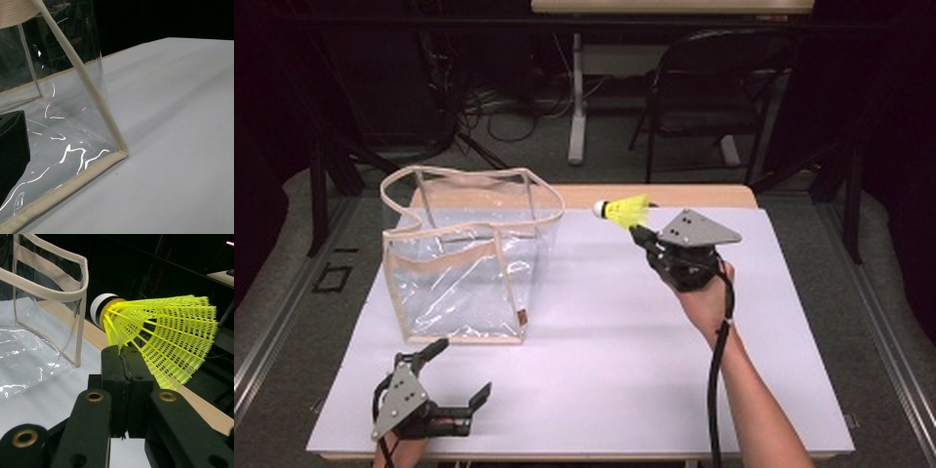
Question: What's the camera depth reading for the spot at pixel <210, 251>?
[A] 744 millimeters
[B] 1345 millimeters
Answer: [B]

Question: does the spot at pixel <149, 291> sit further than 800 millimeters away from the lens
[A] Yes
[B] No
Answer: [A]

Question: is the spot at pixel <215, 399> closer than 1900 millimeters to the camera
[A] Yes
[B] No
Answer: [A]

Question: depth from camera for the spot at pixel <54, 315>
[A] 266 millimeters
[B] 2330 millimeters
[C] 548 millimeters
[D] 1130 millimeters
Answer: [C]

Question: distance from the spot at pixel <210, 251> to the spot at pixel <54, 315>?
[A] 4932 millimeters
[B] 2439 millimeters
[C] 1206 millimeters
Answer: [C]

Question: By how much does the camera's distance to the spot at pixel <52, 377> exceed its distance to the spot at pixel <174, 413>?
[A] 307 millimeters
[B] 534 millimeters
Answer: [A]

